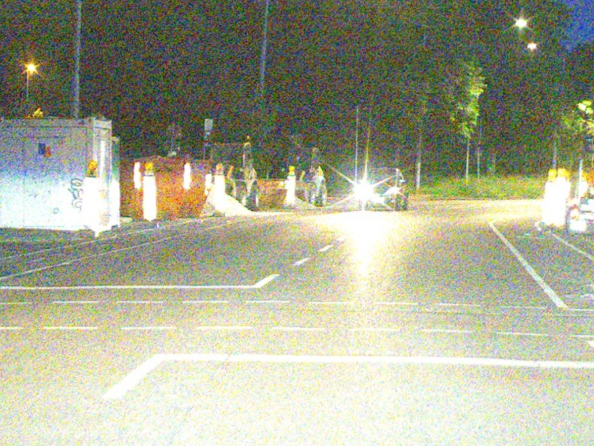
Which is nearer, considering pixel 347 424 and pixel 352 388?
pixel 347 424

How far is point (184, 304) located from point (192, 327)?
3051 mm

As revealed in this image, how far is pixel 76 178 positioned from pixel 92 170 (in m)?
0.40

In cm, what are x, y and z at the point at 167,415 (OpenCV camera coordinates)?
(-73, 109, 1351)

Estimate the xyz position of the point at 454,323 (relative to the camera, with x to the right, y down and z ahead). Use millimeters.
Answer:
(1385, 879, 20738)

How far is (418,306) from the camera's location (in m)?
23.2

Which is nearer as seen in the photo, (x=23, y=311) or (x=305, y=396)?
(x=305, y=396)

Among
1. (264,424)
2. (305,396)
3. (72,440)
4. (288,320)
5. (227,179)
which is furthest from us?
(227,179)

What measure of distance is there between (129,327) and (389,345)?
262 cm

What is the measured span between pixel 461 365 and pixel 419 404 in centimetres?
268

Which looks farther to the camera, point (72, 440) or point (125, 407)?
point (125, 407)

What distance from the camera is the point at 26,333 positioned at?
1952 cm

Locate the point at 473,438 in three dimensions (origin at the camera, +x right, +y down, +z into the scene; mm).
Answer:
(946, 1147, 12653)

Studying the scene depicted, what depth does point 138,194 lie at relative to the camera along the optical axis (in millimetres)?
59227

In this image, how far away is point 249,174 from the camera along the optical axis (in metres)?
72.8

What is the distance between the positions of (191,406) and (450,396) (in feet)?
5.59

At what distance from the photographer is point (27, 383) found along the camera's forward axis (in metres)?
15.3

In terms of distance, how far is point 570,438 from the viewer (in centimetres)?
1278

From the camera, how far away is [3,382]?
15504 millimetres

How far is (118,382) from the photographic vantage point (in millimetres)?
15462

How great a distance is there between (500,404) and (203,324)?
20.8 feet

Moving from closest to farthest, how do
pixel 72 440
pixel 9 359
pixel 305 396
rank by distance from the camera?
pixel 72 440, pixel 305 396, pixel 9 359

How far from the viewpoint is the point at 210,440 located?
1253 centimetres
